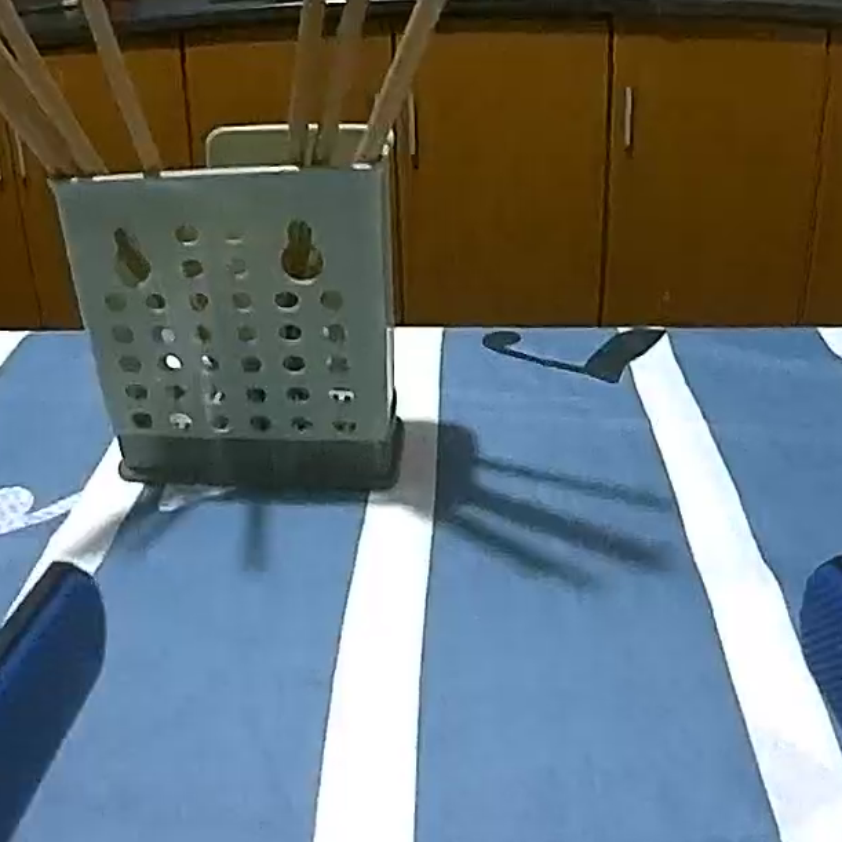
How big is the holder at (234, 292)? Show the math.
Real size ≈ 15.6 cm
Edges: (218, 130), (236, 485)
Apparent size = √((236 - 218)² + (485 - 130)²) = 355 px
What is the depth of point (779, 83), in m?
1.42
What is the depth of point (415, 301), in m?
1.61
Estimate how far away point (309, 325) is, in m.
0.33
